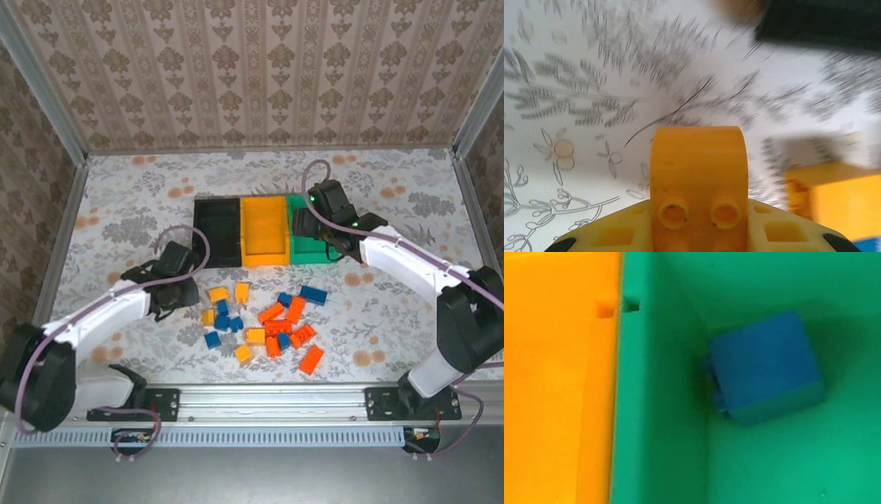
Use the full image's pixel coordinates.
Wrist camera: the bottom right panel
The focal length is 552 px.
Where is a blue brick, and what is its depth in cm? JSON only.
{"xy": [763, 366], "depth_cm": 21.3}
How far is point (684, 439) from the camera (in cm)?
20.7
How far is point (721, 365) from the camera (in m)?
0.217
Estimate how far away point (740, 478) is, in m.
0.236
